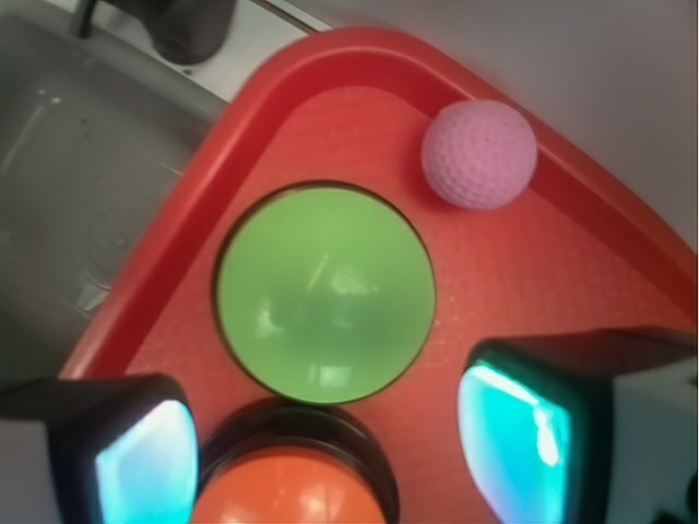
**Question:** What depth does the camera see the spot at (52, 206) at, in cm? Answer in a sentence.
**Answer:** The estimated depth of the spot at (52, 206) from the camera is 20.4 cm.

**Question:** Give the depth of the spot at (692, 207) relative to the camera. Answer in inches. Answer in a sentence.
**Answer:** The distance from the camera to the spot at (692, 207) is 4.9 in.

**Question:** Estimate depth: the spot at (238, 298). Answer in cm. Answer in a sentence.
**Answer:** Along the camera's viewing axis, the spot at (238, 298) is 11.4 cm out.

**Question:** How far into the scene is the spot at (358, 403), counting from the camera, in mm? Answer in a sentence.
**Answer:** The estimated depth of the spot at (358, 403) from the camera is 146 mm.

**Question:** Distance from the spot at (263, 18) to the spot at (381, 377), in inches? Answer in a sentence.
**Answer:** The 3D distance between the spot at (381, 377) and the spot at (263, 18) comes to 6.2 in.

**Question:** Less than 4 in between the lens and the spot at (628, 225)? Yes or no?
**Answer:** no

